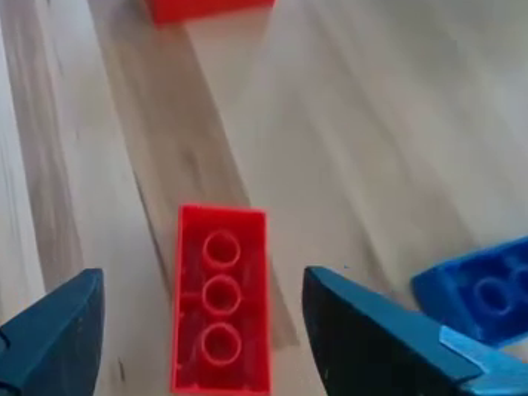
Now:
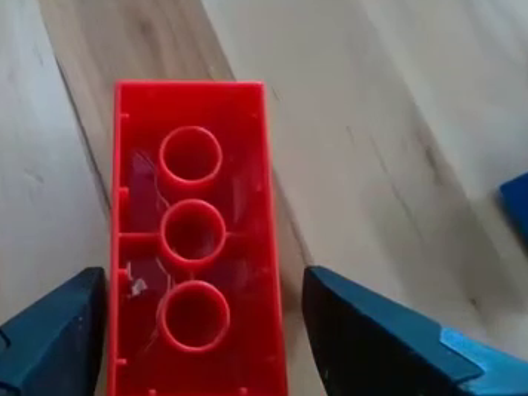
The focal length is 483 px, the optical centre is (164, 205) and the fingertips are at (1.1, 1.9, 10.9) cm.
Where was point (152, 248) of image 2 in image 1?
[196, 303]
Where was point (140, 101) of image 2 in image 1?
[193, 217]
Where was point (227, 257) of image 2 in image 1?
[240, 312]
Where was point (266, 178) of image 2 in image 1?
[265, 269]
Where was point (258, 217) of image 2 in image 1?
[260, 290]
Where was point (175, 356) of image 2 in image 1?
[208, 366]
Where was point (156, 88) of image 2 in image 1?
[203, 210]
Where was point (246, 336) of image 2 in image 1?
[249, 358]
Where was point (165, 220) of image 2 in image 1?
[205, 287]
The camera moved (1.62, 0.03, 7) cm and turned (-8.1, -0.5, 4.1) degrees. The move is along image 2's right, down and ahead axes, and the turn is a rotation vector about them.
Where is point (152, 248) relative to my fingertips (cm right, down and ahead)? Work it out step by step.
In image 1: (196, 303)
Lens distortion: small
With the camera's turn undone = (196, 303) rotated by (8.1, 0.5, -4.1) degrees = (204, 231)
Parallax in x = 204 - 152 = 52 px
Pixels from centre = 204 - 164 = 40 px
Depth = (focal length * move right - pixels from centre * move ahead) / parallax = (483 * 1.62 - 40 * 7) / 52 = (782.46 - 280) / 52 = 502.46 / 52 = 9.7 cm
Right of the camera = (x - centre x) * depth / focal length = (152 - 164) * 9.7 / 483 = -0.2 cm
Down from the camera = (y - centre y) * depth / focal length = (248 - 205) * 9.7 / 483 = 0.9 cm
Offset = (right, down, depth) - fingertips = (-0.2, 0.9, 9.7) - (1.1, 1.9, 10.9) = (-1.3, -1.0, -1.2) cm
Would closing now pinch that exact spot? maybe
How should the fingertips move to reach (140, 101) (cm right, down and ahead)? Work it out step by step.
In image 1: (193, 217)
Lens distortion: small
With the camera's turn undone = (193, 217) rotated by (8.1, 0.5, -4.1) degrees = (196, 146)
Parallax in x = 196 - 140 = 56 px
Pixels from centre = 196 - 164 = 32 px
Depth = (focal length * move right - pixels from centre * move ahead) / parallax = (483 * 1.62 - 32 * 7) / 56 = (782.46 - 224) / 56 = 558.46 / 56 = 10.0 cm
Right of the camera = (x - centre x) * depth / focal length = (140 - 164) * 10.0 / 483 = -0.5 cm
Down from the camera = (y - centre y) * depth / focal length = (101 - 205) * 10.0 / 483 = -2.2 cm
Offset = (right, down, depth) - fingertips = (-0.5, -2.2, 10.0) - (1.1, 1.9, 10.9) = (-1.6, -4.1, -0.9) cm
Would closing now pinch that exact spot? no
